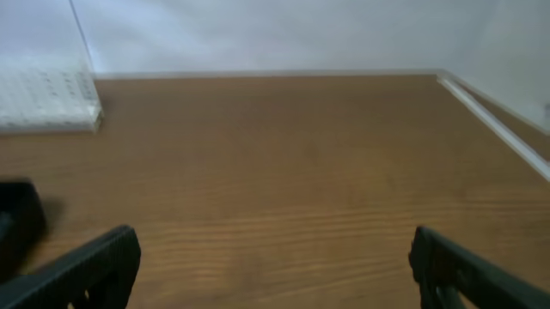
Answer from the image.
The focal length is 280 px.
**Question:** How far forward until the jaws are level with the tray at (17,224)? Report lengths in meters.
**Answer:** About 0.100 m along the axis.

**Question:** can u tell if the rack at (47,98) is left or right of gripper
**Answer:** Hmm, left.

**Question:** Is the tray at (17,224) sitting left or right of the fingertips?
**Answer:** My answer: left.

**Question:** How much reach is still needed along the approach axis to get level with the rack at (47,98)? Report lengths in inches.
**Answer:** 11.4 in more.

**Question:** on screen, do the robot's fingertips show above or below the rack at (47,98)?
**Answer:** In the photo, the robot's fingertips are below the rack at (47,98).

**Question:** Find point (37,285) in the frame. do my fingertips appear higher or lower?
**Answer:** The fingertips are higher in the frame.

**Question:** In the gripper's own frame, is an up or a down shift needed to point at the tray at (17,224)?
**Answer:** Shift down.

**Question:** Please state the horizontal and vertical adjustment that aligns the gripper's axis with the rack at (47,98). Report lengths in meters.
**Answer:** Move the gripper 0.311 m to the left and 0.035 m down.

